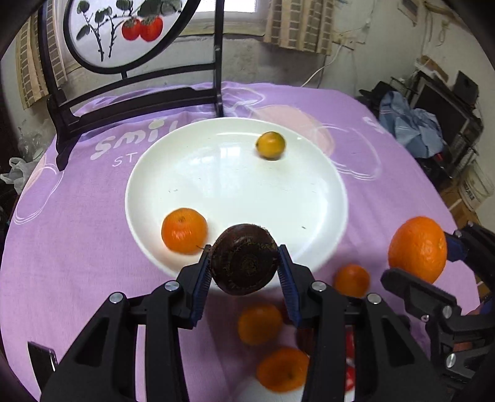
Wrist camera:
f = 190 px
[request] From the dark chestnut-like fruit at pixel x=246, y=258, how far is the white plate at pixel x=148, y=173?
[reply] 18.2 centimetres.
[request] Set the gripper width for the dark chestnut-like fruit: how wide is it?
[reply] 4.0 centimetres.
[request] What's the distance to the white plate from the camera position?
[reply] 21.6 centimetres.
